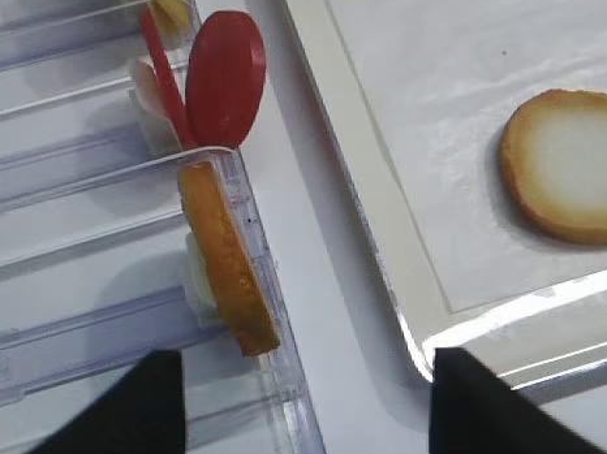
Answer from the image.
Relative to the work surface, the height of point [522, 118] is 1.5 cm.
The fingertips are 21.6 cm off the work surface.
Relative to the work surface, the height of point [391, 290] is 1.6 cm.
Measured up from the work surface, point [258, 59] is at 6.8 cm.
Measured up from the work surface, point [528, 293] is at 0.0 cm.
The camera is 33.8 cm above the work surface.
